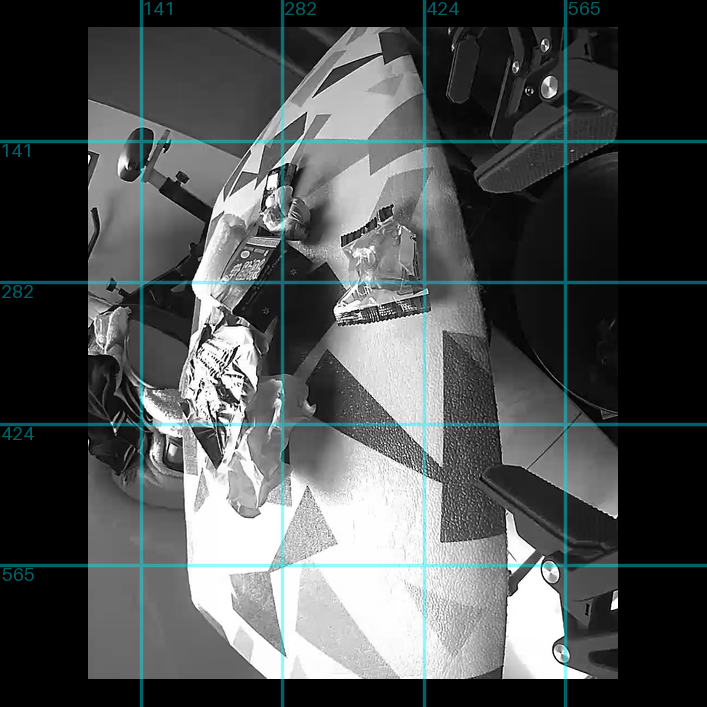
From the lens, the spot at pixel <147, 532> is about 93.2 centimeters away.
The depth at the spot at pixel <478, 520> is 15.4 centimeters.
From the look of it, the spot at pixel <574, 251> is 33.7 centimeters from the camera.
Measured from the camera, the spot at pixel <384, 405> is 21.3 centimeters away.
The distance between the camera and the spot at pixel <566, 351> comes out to 31.6 centimeters.
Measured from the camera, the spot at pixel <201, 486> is 47.2 centimeters away.
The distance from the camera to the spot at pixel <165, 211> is 123.4 centimeters.
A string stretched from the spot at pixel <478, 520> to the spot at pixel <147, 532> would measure 126.2 centimeters.
